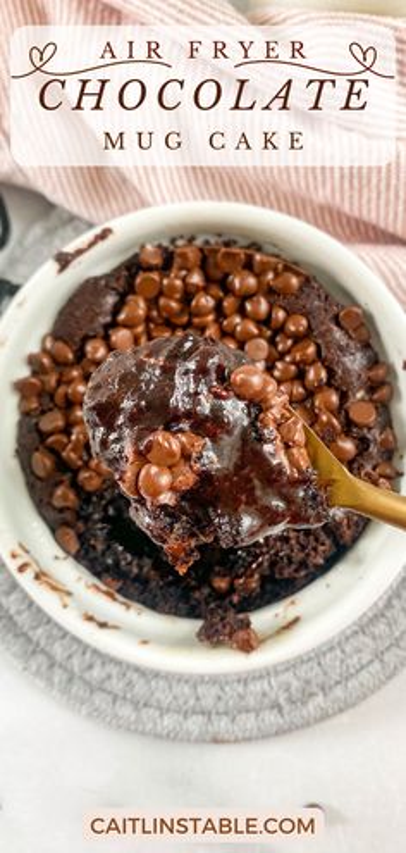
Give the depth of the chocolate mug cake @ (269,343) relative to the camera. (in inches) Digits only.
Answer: 14.6
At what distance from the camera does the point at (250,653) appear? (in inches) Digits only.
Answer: 14.4
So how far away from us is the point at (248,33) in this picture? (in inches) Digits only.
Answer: 14.8
